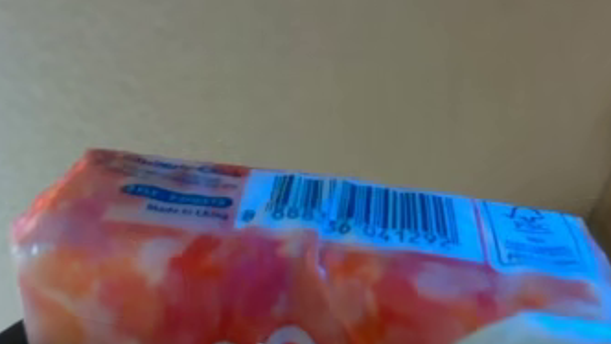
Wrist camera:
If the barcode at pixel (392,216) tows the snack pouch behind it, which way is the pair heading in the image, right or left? right
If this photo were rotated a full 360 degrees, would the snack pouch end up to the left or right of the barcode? left
